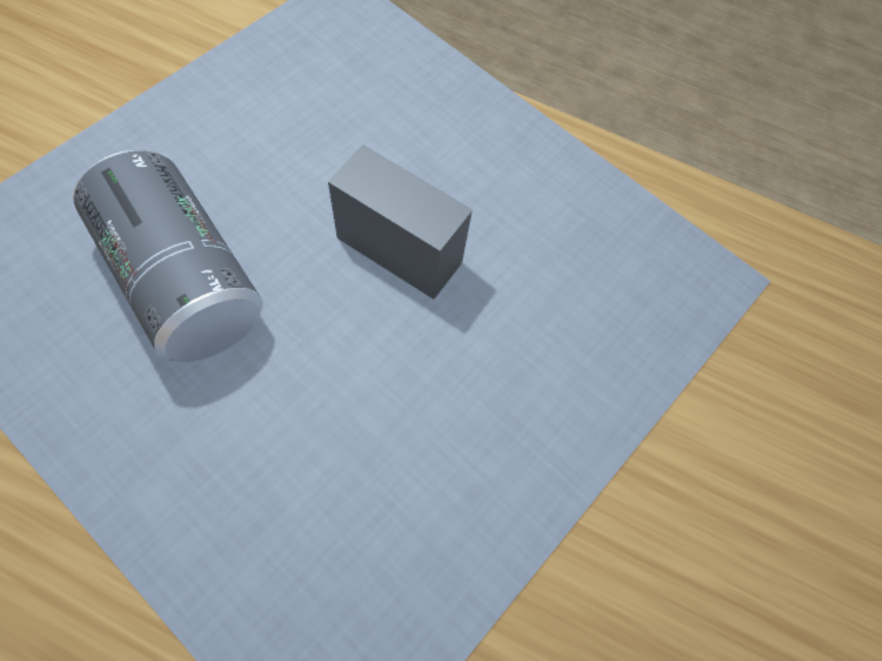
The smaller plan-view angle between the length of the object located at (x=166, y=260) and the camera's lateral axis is 55 degrees.
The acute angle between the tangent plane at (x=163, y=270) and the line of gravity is 80 degrees.
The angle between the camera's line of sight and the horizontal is 66 degrees.
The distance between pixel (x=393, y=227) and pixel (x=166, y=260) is 12.9 cm.
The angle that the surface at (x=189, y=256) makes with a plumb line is 72 degrees.
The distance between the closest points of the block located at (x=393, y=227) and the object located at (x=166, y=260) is 6.8 cm.
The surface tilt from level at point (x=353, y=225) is 90 degrees.
